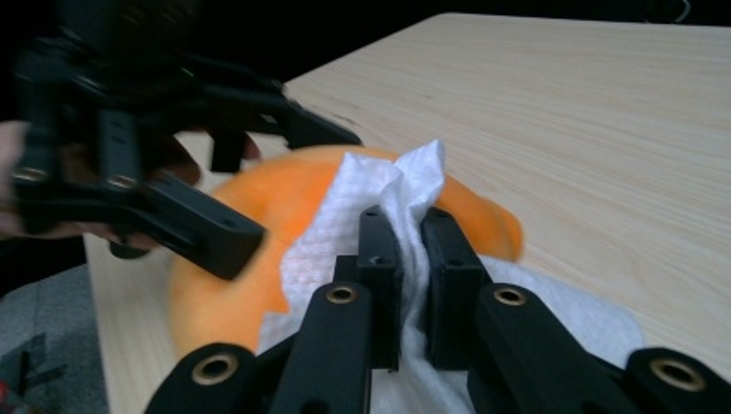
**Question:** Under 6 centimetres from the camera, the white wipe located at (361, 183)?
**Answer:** No

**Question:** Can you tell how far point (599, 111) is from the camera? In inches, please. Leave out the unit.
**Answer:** 12.1

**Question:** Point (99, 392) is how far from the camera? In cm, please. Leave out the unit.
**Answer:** 100.9

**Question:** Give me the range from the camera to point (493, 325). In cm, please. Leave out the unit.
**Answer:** 6.1

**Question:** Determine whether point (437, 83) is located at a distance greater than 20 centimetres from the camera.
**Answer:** Yes

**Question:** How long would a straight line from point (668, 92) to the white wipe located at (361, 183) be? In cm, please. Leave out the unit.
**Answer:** 33.9

